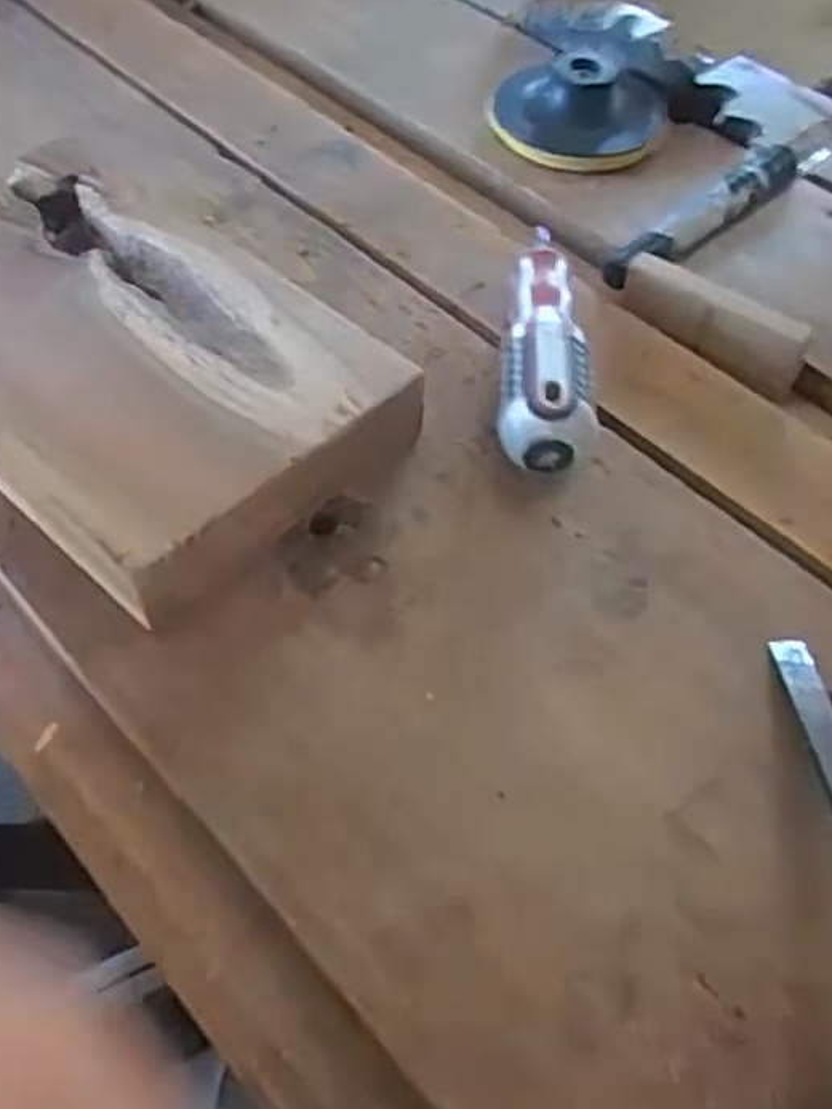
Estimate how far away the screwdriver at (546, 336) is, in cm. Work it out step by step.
Edge pixels: (541, 227), (541, 475)
Real size across the view: about 9.6 cm
Size in pixels = 475 - 227 = 248 px
Focal length: about 990 px
Depth = focal length * real size / size in pixels = 990 * 9.6 / 248 = 38.3 cm
